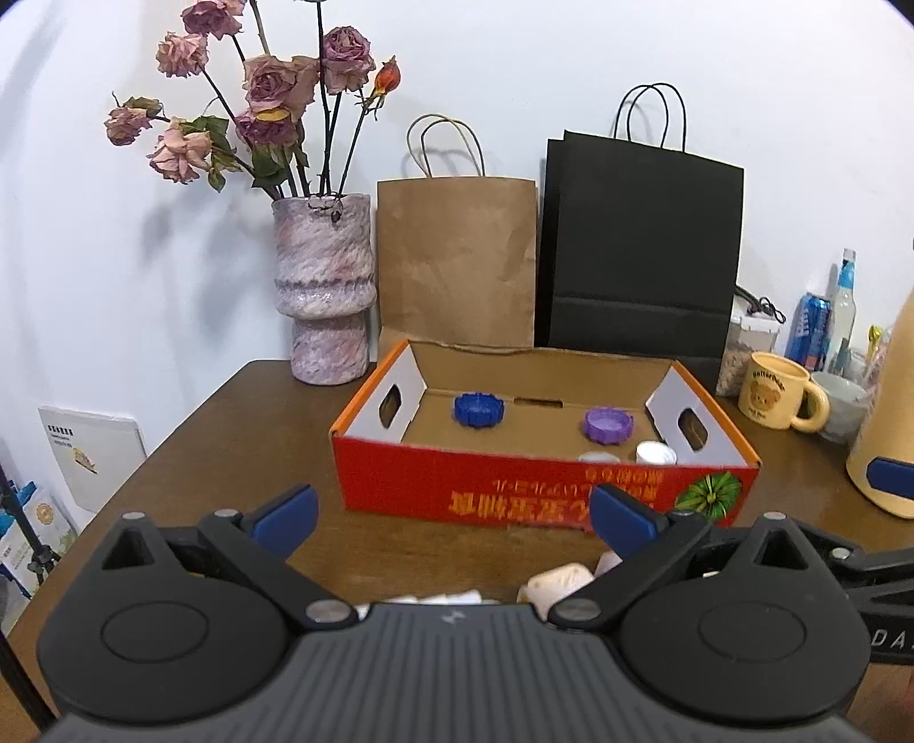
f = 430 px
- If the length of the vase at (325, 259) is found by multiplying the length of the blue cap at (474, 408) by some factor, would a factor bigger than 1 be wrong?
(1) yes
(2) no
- 2
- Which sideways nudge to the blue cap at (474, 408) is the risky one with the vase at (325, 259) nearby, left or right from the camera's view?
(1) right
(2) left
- 2
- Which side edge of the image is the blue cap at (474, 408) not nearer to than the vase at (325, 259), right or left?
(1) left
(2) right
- 1
